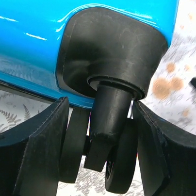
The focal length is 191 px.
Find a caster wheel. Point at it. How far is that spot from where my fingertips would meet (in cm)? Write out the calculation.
Where the fingertips would meet: at (100, 104), depth ≈ 14.9 cm
Caster wheel: at (120, 162), depth ≈ 11.4 cm
Ahead = object depth − fingertip depth = 11.4 − 14.9 = -3.5 cm
Right of the fingertips ≈ 1.2 cm
Down from the fingertips ≈ 3.1 cm
Straight-line distance = √(ahead² + right² + down²) = √((-3.5)² + 1.2² + 3.1²) = 4.8 cm
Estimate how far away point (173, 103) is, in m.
0.422
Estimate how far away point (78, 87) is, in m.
0.142
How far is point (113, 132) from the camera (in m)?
0.114
